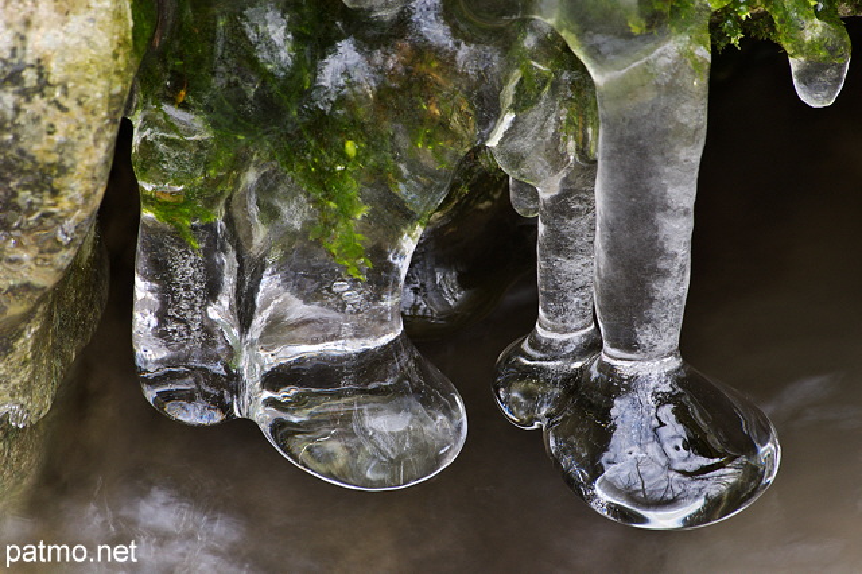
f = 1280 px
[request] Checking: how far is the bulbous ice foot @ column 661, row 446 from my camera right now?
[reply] 32.6 cm.
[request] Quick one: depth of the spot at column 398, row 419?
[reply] 33.0 cm.
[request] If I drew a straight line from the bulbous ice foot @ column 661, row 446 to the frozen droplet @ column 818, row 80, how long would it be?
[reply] 10.3 cm.
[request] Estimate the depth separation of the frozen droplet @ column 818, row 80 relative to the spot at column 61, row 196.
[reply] 5.5 cm.
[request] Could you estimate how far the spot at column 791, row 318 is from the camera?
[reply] 42.7 cm.
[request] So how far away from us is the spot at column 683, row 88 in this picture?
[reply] 29.2 cm.
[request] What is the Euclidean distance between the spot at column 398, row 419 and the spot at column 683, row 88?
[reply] 11.0 cm.
